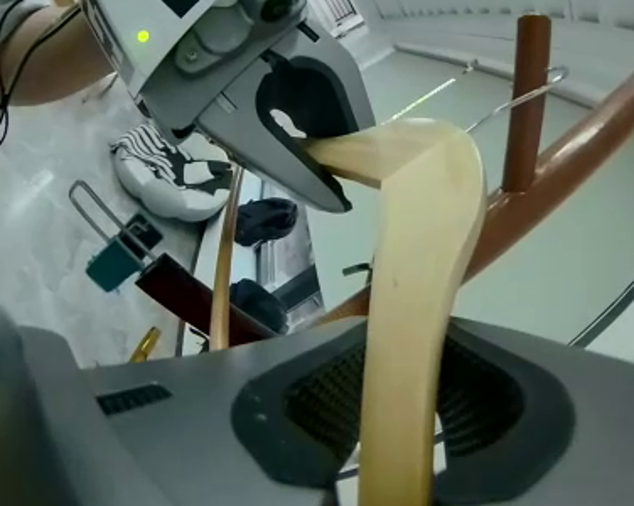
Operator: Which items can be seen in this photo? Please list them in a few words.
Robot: Grey gripper, pale curved piece, brown poles, teal object, round cushion-like object, dark cables.
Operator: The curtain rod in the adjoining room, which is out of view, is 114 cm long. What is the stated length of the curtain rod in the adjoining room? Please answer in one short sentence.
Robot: The curtain rod is stated to be 114 cm long.
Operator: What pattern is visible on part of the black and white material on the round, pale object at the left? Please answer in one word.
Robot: Stripes
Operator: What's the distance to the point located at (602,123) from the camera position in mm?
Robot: 72 millimetres
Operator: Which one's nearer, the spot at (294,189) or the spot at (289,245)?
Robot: The spot at (294,189)
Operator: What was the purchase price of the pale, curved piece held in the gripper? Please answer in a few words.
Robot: Cannot be determined from the photo.
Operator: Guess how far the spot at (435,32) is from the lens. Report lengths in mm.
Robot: 1663 millimetres
